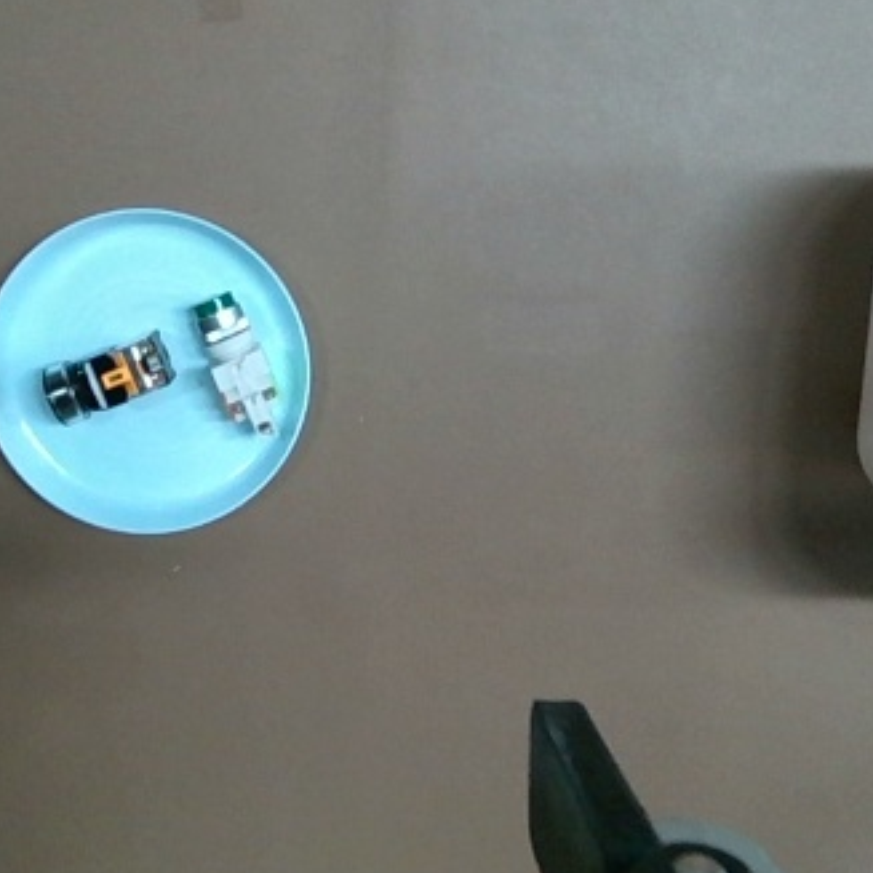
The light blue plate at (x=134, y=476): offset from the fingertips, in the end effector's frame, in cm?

left: 8.4; down: 5.7; forward: 43.0

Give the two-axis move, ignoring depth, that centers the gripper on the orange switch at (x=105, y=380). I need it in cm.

left: 9.4; up: 0.4

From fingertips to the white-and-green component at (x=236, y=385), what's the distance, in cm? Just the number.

39.9

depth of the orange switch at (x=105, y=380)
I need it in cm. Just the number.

55.8

